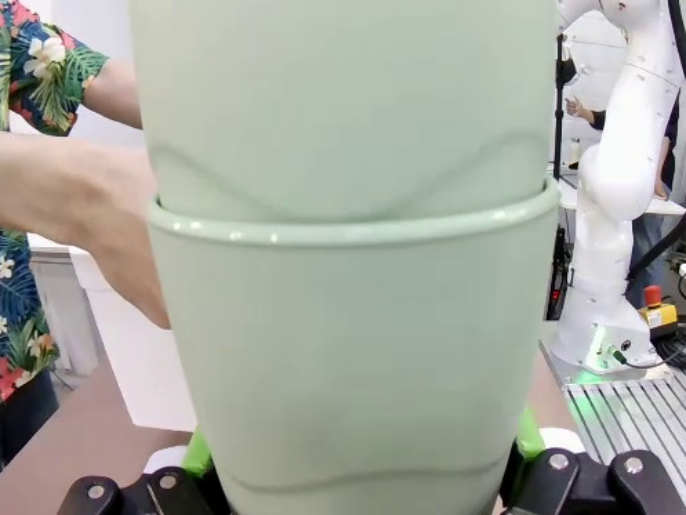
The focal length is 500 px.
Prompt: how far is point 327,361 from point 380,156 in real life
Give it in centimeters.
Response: Somewhere around 3.0 cm.

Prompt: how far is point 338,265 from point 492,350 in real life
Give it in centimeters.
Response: Somewhere around 3.0 cm.

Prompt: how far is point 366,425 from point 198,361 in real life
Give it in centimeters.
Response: Somewhere around 3.0 cm.

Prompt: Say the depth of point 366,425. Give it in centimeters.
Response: I'd estimate 7.6 cm.

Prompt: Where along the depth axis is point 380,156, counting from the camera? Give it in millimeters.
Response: Its depth is about 62 mm.

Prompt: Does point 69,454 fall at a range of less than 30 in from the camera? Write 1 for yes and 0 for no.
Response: 1

